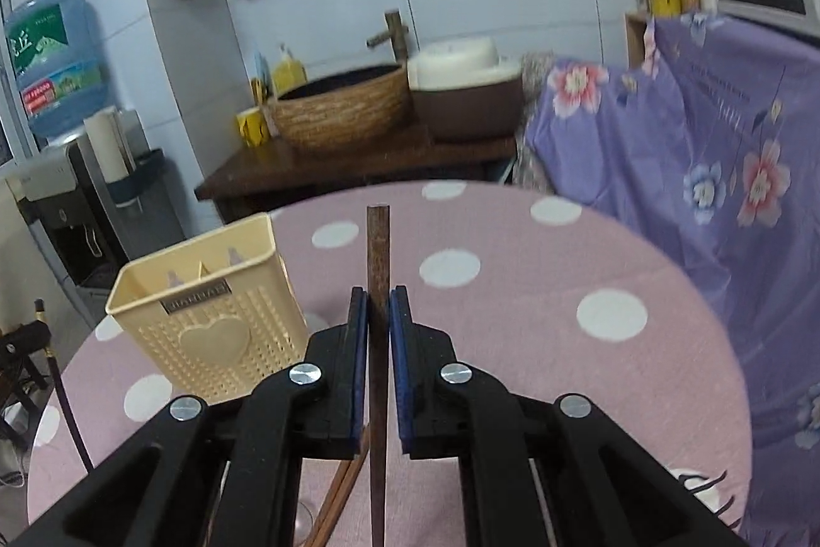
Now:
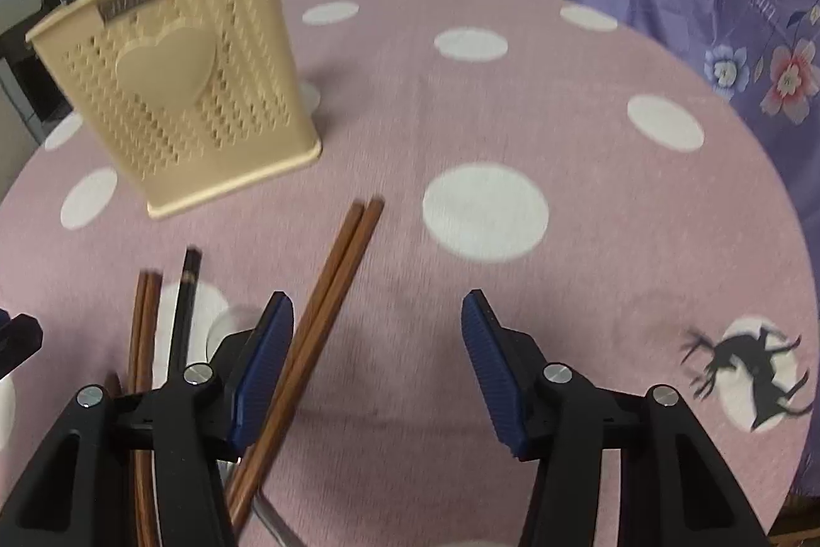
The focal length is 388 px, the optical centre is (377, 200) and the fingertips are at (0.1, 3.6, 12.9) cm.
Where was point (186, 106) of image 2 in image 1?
[231, 364]
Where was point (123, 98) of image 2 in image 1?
[184, 357]
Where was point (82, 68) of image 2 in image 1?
[152, 337]
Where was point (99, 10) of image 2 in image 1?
[162, 305]
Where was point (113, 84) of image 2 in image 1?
[176, 349]
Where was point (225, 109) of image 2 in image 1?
[259, 363]
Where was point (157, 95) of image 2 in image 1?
[210, 357]
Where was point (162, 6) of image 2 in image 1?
[209, 306]
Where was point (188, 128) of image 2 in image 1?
[233, 375]
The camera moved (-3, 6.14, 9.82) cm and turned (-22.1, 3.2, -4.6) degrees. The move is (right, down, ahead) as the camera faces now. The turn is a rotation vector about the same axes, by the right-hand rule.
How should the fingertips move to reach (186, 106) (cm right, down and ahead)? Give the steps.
Same point in image 1: (231, 364)
Lens distortion: too large to triangulate
Depth by eye ≈ 19.4 cm
Right of the camera ≈ -10.7 cm
Down from the camera ≈ -5.2 cm
Offset = (right, down, depth) - fingertips = (-10.7, -5.2, 19.4) - (0.1, 3.6, 12.9) = (-10.8, -8.8, 6.5) cm
Would closing now pinch that exact spot? no
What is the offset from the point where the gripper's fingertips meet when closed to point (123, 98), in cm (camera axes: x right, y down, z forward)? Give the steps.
Same point in image 1: (184, 357)
Lens distortion: too large to triangulate
Depth by eye ≈ 17.4 cm
Right of the camera ≈ -13.9 cm
Down from the camera ≈ -5.5 cm
Offset = (right, down, depth) - fingertips = (-13.9, -5.5, 17.4) - (0.1, 3.6, 12.9) = (-14.0, -9.1, 4.5) cm
Would closing now pinch that exact spot? no
